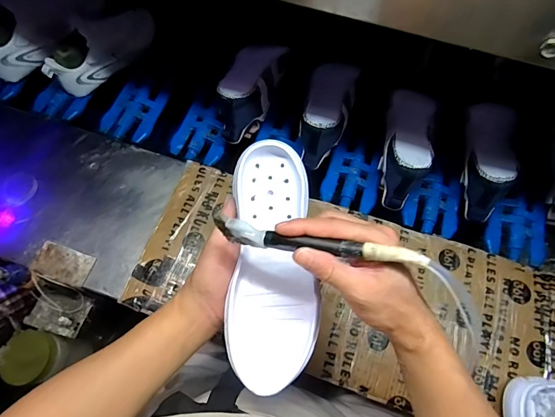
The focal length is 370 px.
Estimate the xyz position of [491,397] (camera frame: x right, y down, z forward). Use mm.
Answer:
(279, 245, 483)

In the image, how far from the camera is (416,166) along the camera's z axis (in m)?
0.54

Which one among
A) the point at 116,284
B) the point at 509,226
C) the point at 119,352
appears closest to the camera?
the point at 119,352

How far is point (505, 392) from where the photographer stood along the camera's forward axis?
476 millimetres

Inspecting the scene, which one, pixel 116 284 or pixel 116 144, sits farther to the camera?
pixel 116 144

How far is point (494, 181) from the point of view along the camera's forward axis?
0.54 m

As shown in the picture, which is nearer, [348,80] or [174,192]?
[174,192]

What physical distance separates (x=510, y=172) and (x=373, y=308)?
0.38 metres

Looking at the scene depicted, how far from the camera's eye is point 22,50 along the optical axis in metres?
0.68

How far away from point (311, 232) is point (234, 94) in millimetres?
356

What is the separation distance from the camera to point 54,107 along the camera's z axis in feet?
2.24

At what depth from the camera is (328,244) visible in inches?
11.90

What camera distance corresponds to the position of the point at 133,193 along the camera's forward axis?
59.4 cm

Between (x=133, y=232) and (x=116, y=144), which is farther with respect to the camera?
(x=116, y=144)

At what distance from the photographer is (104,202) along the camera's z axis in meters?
0.59

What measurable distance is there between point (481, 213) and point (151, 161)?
21.05 inches

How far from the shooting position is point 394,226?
0.57m

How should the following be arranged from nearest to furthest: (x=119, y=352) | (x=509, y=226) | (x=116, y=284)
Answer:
(x=119, y=352), (x=116, y=284), (x=509, y=226)

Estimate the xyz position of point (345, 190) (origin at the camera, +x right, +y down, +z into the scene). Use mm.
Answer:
(116, -30, 633)

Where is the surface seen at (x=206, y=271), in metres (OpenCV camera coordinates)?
(-0.074, 0.066, 0.388)

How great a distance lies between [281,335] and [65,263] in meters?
0.36

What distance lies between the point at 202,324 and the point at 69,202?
1.206ft

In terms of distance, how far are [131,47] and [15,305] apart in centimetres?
54.3
